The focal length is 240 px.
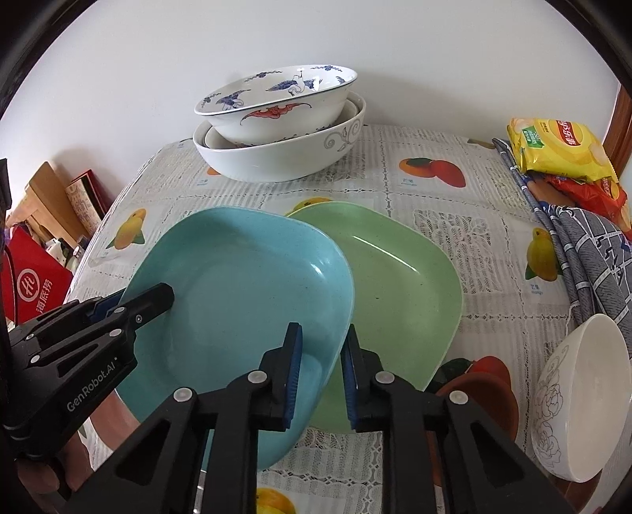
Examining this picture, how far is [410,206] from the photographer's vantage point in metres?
0.216

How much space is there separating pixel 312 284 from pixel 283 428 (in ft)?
0.290

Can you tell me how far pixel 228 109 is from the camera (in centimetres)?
24.4

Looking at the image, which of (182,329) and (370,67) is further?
(370,67)

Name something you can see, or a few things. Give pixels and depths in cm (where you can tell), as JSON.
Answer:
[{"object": "checked cloth", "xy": [593, 253]}, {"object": "green plate", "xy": [399, 285], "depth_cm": 17.5}, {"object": "brown bowl", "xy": [482, 392], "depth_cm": 10.8}, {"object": "small white bowl", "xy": [585, 395]}, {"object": "blue square plate", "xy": [245, 285], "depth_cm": 14.8}, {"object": "red bag", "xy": [36, 285]}]

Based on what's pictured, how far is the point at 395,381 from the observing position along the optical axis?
0.075m

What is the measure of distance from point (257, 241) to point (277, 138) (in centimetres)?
10.9

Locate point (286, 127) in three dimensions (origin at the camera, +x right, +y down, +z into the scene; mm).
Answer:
(-30, -125, 186)

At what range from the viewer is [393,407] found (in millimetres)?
62

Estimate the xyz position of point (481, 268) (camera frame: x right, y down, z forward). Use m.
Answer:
(0.138, -0.001, 0.177)

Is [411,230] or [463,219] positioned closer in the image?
[411,230]

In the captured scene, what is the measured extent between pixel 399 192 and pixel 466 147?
17.9cm

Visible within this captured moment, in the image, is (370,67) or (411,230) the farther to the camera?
(370,67)

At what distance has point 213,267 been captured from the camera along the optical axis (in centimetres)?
15.6

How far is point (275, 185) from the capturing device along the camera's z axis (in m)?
0.251

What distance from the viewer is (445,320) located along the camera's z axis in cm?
14.3

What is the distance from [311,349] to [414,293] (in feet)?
0.298

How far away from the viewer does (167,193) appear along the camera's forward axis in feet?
0.886
